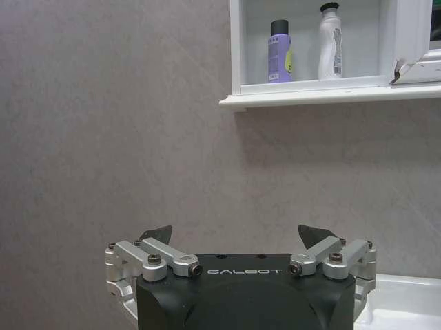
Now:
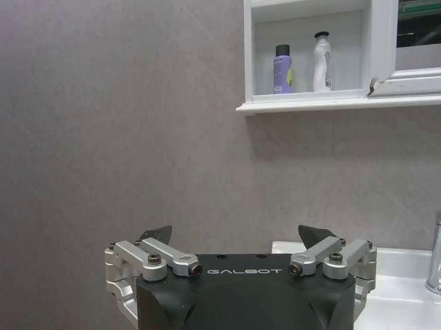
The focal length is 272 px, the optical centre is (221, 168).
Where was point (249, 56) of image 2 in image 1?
[236, 35]
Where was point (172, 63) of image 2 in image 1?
[146, 48]
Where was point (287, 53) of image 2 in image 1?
[286, 32]
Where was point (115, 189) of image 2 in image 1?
[83, 199]
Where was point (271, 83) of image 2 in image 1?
[265, 70]
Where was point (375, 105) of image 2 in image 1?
[401, 96]
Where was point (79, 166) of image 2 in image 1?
[42, 172]
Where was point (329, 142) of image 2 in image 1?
[337, 145]
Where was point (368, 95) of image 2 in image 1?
[391, 83]
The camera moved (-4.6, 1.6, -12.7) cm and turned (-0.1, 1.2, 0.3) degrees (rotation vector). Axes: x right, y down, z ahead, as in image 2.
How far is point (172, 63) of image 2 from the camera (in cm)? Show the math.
In image 1: (146, 48)
Lens distortion: small
Corrected for the turn = (146, 48) rotated by (0.1, -1.2, -0.3) degrees = (139, 47)
Parallax in x = 139 − 172 = -33 px
Pixels from centre = 139 − 221 = -82 px
Depth = (focal length × move right − pixels from centre × move ahead) ÷ parallax = (272 × (-4.6) − (-82) × (-12.7)) ÷ (-33) = (-1251.2 − 1041.4) ÷ (-33) = -2292.6 ÷ (-33) = 69.5 cm
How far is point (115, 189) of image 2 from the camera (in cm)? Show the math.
In image 1: (83, 199)
Lens distortion: small
Corrected for the turn = (83, 199) rotated by (0.1, -1.2, -0.3) degrees = (76, 200)
Parallax in x = 76 − 115 = -39 px
Pixels from centre = 76 − 221 = -145 px
Depth = (focal length × move right − pixels from centre × move ahead) ÷ parallax = (272 × (-4.6) − (-145) × (-12.7)) ÷ (-39) = (-1251.2 − 1841.5) ÷ (-39) = -3092.7 ÷ (-39) = 79.3 cm
